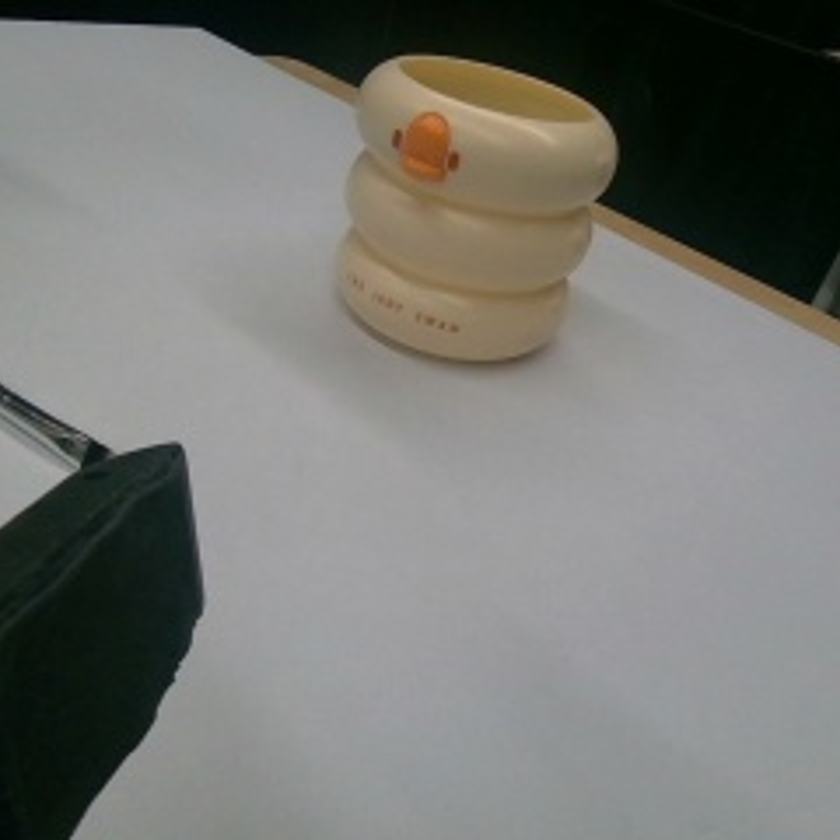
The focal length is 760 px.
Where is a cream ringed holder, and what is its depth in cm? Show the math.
Location: (498, 141)
Endpoints: (359, 109), (615, 166)
Size in the image = √((615 - 359)² + (166 - 109)²) = 262 px
Real size ≈ 9.7 cm
Depth = focal length · real size / size in the image = 760 · 9.7 / 262 = 28.1 cm
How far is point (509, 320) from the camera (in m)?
0.303
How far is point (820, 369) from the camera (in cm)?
40.0
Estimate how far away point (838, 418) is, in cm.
36.0
